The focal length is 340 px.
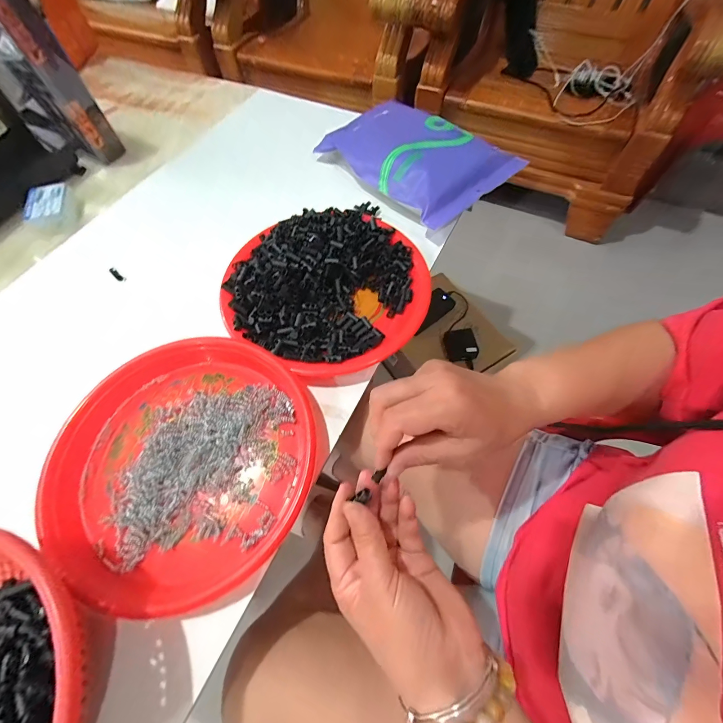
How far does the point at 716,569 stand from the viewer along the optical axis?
6.73 inches

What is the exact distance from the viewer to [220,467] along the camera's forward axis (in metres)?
0.336

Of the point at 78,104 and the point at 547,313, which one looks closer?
the point at 78,104

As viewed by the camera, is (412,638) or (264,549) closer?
(412,638)

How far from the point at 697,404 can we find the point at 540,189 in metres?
1.162

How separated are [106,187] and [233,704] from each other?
2.551 feet

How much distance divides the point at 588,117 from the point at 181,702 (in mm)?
1398

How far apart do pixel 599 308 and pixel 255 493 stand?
61.48 inches

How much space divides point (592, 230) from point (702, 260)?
50.2 cm

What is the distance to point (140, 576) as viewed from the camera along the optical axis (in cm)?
30.0

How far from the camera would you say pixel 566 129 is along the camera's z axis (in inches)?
38.34

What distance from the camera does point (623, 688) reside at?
0.560 ft

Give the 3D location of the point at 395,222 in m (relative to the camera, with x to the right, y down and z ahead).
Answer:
(0.055, -0.225, 0.547)

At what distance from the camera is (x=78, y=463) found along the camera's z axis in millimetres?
338

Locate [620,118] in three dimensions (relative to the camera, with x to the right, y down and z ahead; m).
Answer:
(0.722, -0.676, 0.941)

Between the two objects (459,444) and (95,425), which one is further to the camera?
(95,425)

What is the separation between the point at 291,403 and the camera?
0.360 meters

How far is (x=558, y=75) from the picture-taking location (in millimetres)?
1197

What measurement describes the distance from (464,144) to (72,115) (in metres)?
0.653

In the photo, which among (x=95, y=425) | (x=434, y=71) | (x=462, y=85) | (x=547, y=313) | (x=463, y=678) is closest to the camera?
(x=463, y=678)

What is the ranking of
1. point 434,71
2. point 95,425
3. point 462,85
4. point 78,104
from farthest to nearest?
1. point 462,85
2. point 434,71
3. point 78,104
4. point 95,425

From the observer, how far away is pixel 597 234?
116.6 cm

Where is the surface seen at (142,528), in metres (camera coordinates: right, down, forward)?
(-0.203, 0.155, 0.313)
